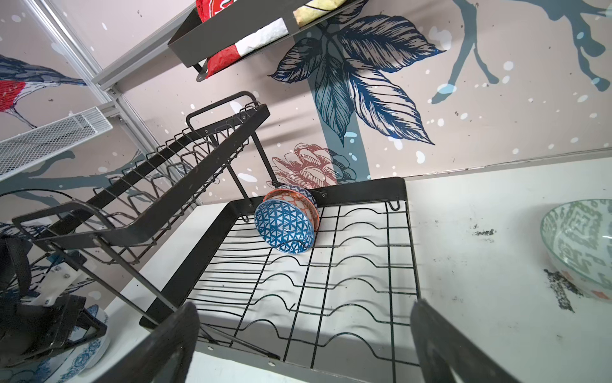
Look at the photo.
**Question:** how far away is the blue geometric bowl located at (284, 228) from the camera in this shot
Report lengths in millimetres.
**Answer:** Close to 403 mm.

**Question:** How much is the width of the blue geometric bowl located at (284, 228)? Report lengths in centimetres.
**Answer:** 11.4 cm wide.

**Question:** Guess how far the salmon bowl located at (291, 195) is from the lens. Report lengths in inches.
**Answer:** That's 15.0 in.

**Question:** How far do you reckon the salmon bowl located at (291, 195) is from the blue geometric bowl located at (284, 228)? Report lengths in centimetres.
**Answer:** Roughly 6.4 cm in a straight line.

